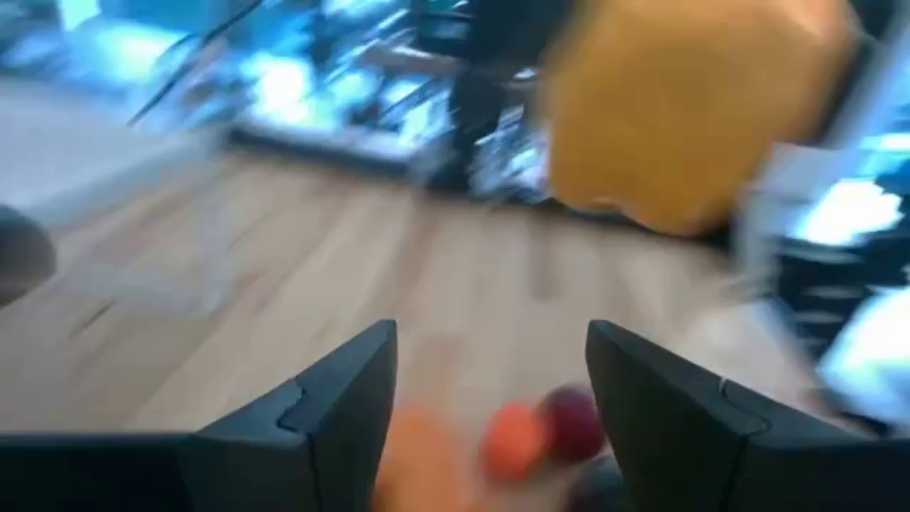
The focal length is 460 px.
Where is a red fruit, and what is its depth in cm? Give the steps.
Position in the image: (570, 410)
Opposite edges: (568, 387), (581, 461)
Size in pixels = √((581 − 568)² + (461 − 387)²) = 75 px
Real size ≈ 4.3 cm
Depth = focal length × real size ÷ size in pixels = 460 × 4.3 ÷ 75 = 26.4 cm
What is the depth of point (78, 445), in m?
0.034
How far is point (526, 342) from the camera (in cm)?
38.8
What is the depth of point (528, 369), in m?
0.360
